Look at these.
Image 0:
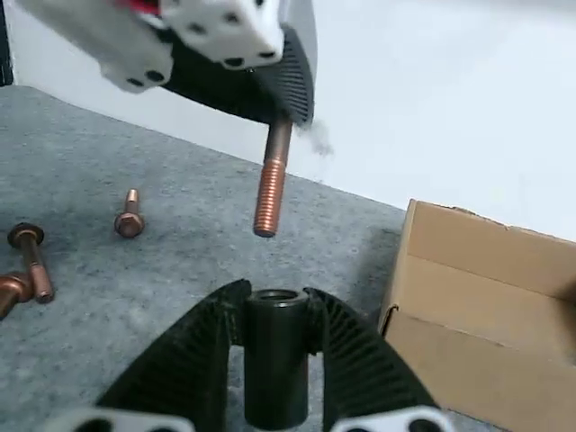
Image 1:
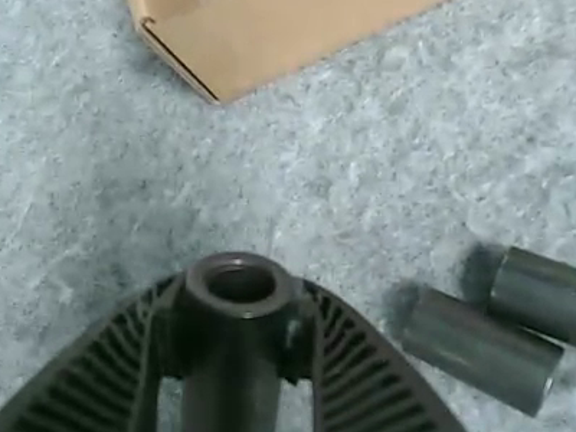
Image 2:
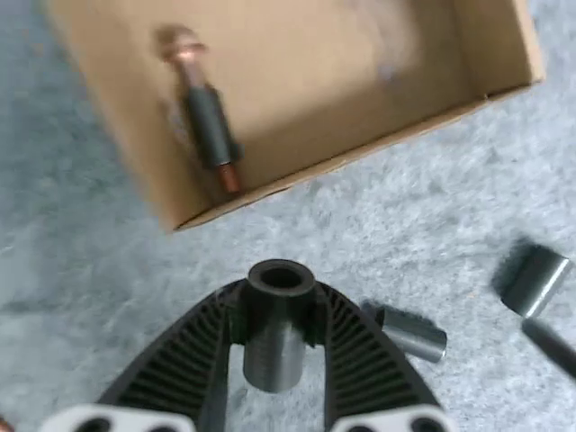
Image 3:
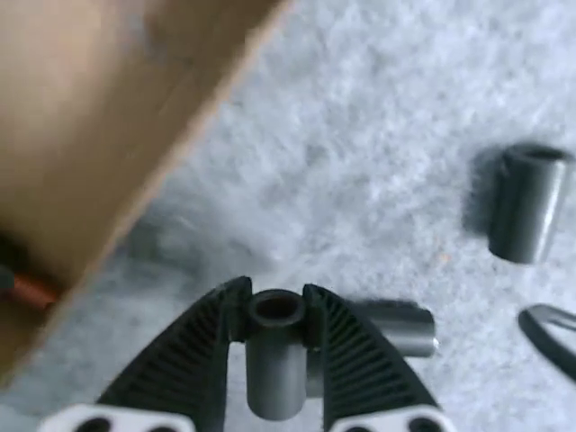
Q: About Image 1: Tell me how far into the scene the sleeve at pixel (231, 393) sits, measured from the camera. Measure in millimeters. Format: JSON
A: {"estimate_mm": 118}
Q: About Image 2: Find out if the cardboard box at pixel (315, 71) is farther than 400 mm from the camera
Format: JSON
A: {"estimate": false}
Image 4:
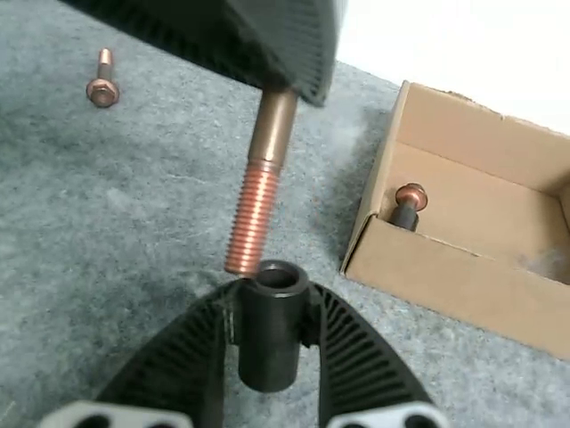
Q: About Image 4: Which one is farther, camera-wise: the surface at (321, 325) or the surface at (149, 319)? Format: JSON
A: {"estimate": "surface at (149, 319)"}
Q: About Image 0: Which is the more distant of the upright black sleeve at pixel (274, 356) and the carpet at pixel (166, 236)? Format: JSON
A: {"estimate": "carpet"}
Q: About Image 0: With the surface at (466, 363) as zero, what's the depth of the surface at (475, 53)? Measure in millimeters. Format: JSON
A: {"estimate_mm": 172}
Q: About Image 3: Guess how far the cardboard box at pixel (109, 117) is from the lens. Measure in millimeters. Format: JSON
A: {"estimate_mm": 113}
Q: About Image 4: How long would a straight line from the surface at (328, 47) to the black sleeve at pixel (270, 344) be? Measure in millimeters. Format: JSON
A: {"estimate_mm": 78}
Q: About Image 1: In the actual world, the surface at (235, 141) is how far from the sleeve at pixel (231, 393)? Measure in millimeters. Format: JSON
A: {"estimate_mm": 109}
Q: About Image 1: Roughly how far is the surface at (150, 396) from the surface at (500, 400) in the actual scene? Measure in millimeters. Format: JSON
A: {"estimate_mm": 95}
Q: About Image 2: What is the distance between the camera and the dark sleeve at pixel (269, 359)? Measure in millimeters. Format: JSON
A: {"estimate_mm": 115}
